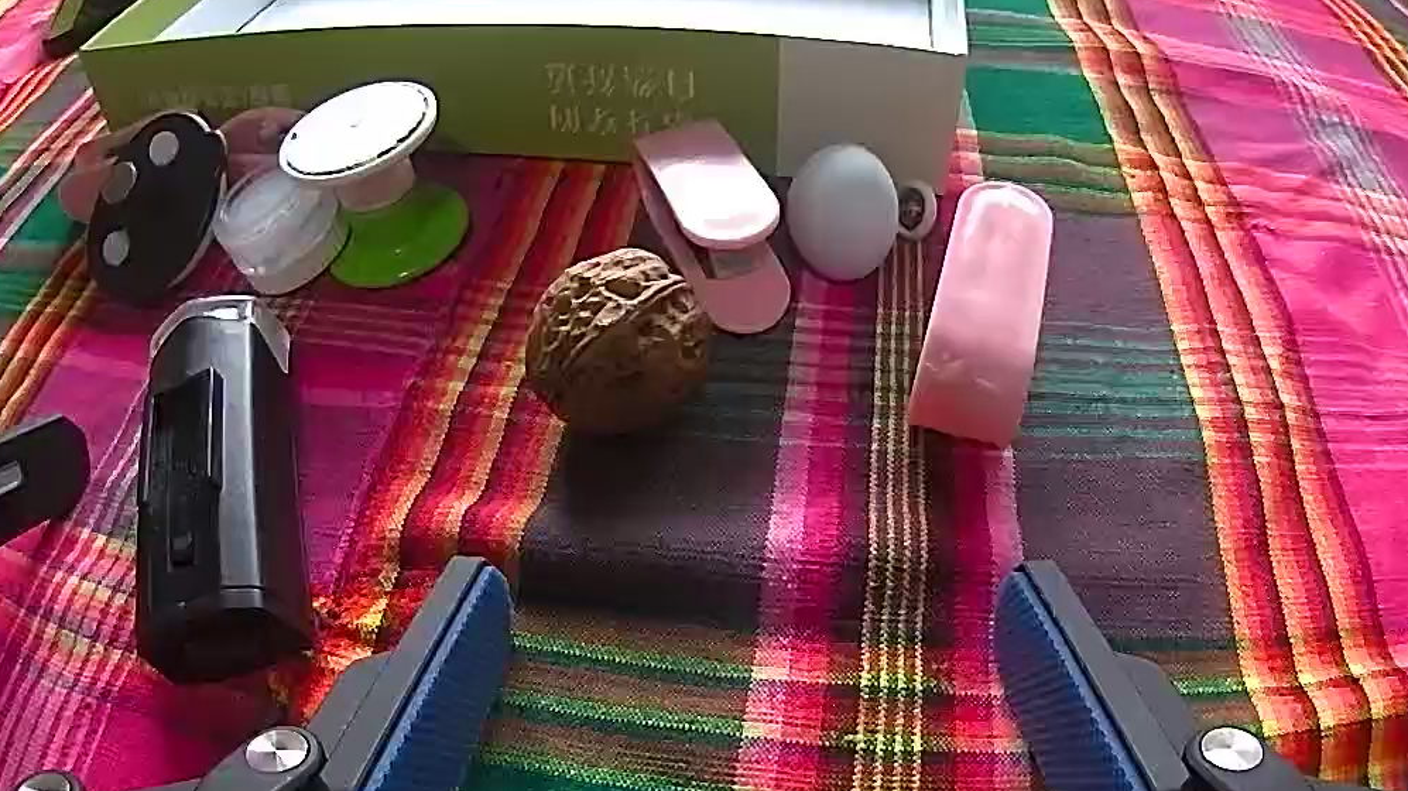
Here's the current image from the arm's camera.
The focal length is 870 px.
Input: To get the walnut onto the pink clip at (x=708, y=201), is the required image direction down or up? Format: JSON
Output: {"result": "up"}
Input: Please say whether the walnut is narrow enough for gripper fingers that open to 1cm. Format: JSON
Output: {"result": false}
